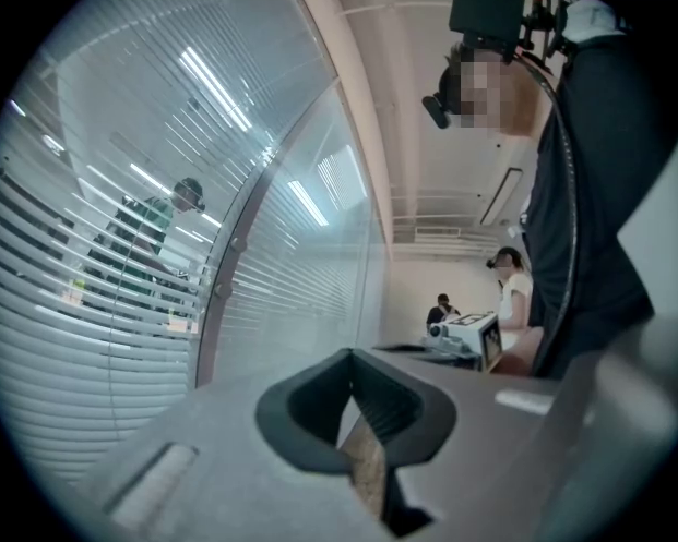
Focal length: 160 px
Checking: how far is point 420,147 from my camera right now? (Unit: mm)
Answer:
Depth: 1985 millimeters.
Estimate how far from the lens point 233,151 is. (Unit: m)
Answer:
Approximately 0.292 meters.
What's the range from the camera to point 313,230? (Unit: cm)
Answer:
Maybe 62.8 centimeters.
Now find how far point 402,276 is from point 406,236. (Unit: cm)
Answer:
I'd say 96.9 centimeters.
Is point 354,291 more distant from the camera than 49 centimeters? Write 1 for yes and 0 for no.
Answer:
1
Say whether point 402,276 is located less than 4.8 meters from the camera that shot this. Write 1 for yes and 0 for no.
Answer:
1
